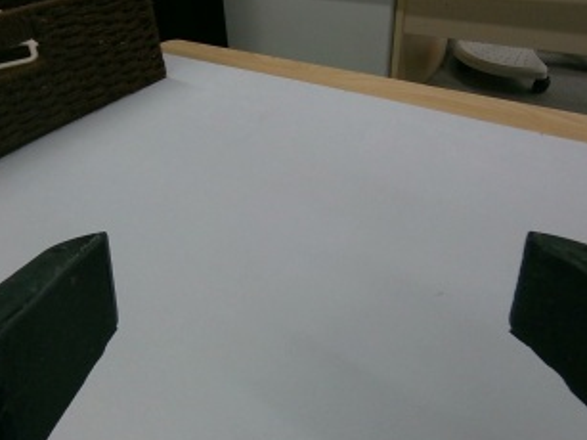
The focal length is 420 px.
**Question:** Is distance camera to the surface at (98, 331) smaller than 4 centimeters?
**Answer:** No

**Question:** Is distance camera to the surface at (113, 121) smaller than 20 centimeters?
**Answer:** No

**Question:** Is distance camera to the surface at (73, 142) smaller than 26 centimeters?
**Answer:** No

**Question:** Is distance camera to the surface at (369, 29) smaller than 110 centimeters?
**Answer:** No

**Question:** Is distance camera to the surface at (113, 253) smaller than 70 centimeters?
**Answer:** Yes

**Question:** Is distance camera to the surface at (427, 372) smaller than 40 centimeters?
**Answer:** Yes

